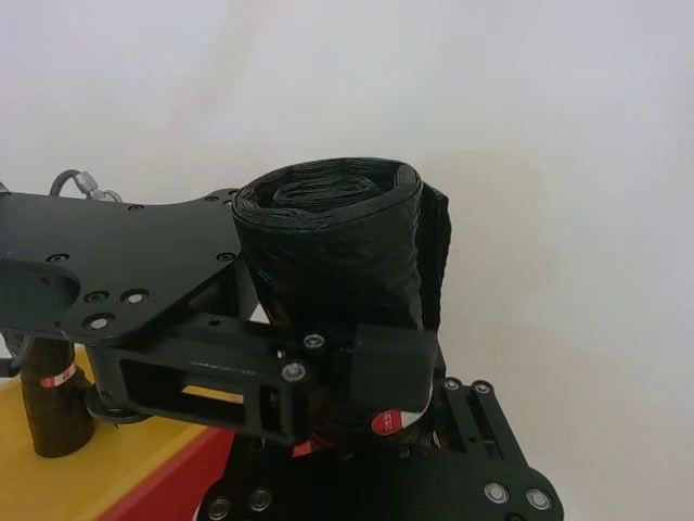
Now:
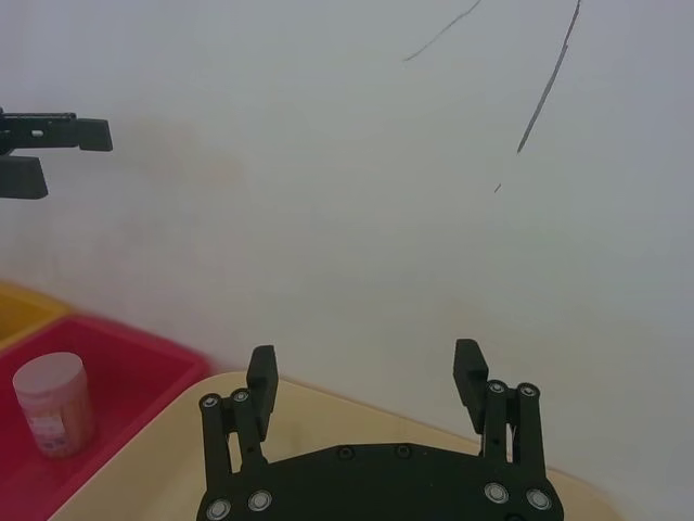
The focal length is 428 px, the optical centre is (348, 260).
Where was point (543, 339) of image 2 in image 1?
out of view
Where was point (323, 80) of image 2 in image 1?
out of view
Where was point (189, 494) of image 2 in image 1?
out of view
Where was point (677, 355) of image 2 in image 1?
out of view
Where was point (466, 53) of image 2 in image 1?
out of view
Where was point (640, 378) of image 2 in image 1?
out of view
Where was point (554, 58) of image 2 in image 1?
out of view
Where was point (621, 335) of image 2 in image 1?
out of view
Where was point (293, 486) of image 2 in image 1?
on the gripper
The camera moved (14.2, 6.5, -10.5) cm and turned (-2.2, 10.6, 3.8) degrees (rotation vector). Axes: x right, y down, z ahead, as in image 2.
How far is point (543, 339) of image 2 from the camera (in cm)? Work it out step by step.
Match in image 1: out of view, so can't triangulate
Depth by eye ≈ 28.7 cm
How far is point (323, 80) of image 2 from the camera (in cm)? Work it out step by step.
Match in image 1: out of view, so can't triangulate
Depth by eye ≈ 27.7 cm
